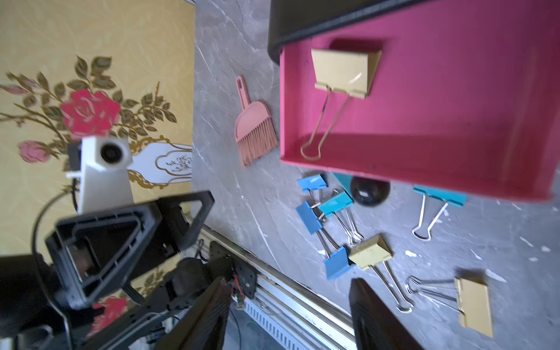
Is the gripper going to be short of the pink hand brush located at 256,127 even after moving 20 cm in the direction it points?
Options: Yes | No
Yes
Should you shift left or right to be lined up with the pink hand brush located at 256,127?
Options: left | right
left
